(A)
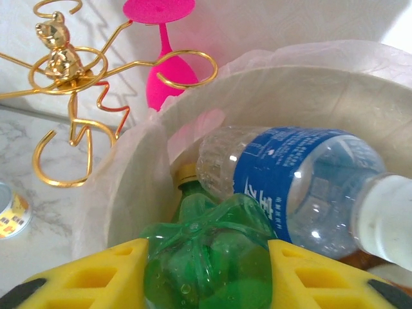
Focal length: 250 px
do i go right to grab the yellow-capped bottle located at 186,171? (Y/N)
N

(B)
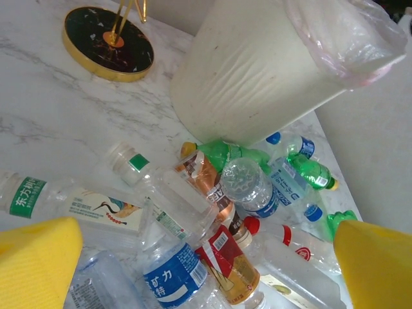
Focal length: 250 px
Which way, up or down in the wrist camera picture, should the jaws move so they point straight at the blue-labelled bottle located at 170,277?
Down

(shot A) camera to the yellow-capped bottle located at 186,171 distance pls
0.207 m

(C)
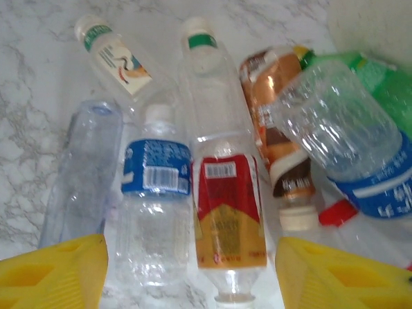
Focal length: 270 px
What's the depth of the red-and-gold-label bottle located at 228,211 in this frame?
0.212 m

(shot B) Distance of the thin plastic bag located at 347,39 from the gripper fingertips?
0.266 m

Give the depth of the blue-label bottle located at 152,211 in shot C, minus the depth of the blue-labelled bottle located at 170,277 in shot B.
-0.049 m

